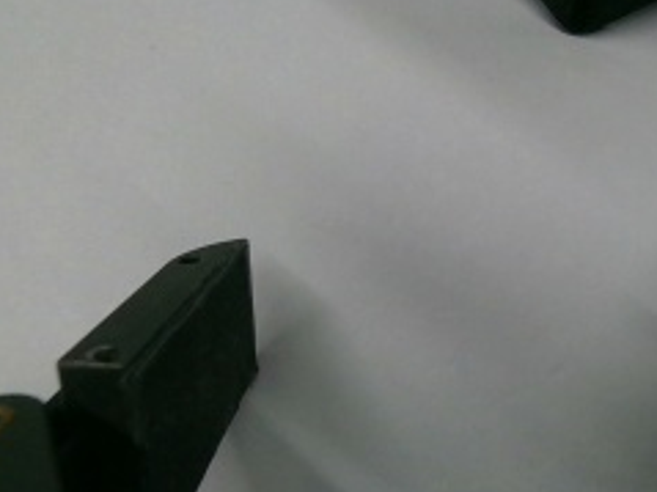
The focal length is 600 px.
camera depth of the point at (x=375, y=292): 4 in.
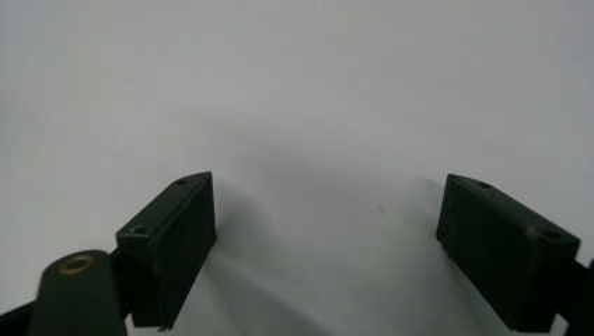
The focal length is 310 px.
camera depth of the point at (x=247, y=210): 4 in.
